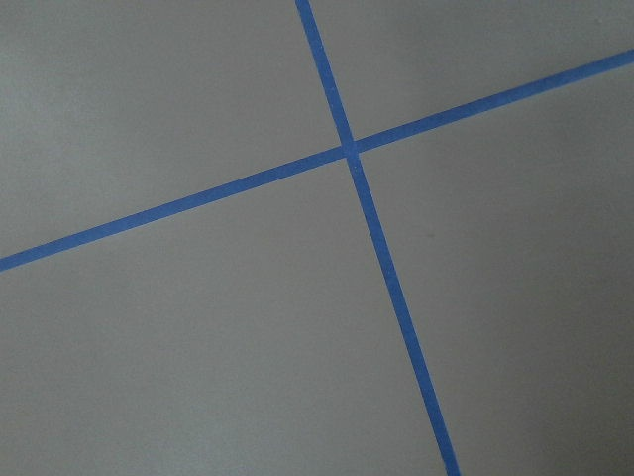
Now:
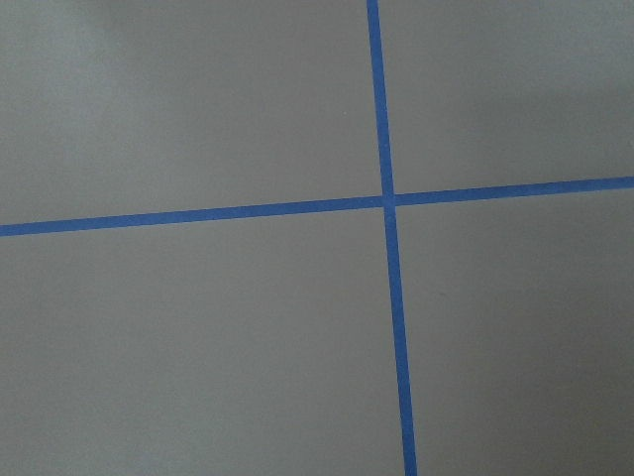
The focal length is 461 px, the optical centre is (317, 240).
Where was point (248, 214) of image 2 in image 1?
[203, 201]
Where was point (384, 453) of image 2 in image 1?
[407, 415]
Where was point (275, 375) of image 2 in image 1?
[275, 362]
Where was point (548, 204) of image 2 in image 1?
[522, 111]
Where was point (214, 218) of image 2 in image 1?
[168, 214]
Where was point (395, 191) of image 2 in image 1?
[354, 137]
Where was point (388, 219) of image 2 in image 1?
[354, 169]
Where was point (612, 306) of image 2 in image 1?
[615, 204]
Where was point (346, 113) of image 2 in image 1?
[281, 64]
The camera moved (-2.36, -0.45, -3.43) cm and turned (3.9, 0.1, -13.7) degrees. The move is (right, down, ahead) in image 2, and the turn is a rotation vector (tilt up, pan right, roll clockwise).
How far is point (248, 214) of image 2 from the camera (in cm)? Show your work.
In image 1: (203, 201)
Lens distortion: small
Without the rotation = (203, 201) rotated by (-3.9, -0.1, 13.7) degrees = (211, 206)
Disparity in x = 211 - 248 = -37 px
Pixels from centre = 211 - 317 = -106 px
Depth = (focal length × move right - pixels from centre × move ahead) / disparity = (461 × (-2.36) - (-106) × (-3.43)) / (-37) = (-1087.96 - 363.58) / (-37) = -1451.54 / (-37) = 39.2 cm
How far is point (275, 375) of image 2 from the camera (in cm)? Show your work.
In image 1: (275, 362)
Lens distortion: small
Without the rotation = (275, 362) rotated by (-3.9, -0.1, 13.7) degrees = (241, 382)
Disparity in x = 241 - 275 = -34 px
Pixels from centre = 241 - 317 = -76 px
Depth = (focal length × move right - pixels from centre × move ahead) / disparity = (461 × (-2.36) - (-76) × (-3.43)) / (-34) = (-1087.96 - 260.68) / (-34) = -1348.64 / (-34) = 39.7 cm
